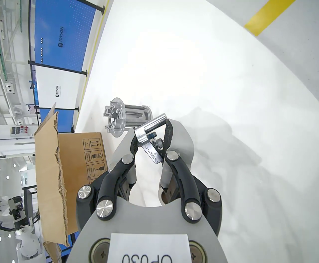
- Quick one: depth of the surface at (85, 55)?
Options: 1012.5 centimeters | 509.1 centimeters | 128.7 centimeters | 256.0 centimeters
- 256.0 centimeters
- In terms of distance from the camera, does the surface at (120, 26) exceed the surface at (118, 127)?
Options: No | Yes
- Yes
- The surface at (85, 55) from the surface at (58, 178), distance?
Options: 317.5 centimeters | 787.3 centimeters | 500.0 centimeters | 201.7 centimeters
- 317.5 centimeters
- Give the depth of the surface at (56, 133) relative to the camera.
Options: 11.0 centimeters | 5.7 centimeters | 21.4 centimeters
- 21.4 centimeters
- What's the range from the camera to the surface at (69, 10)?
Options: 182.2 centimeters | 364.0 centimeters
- 182.2 centimeters
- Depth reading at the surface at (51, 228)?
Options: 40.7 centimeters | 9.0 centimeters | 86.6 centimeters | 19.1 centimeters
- 19.1 centimeters
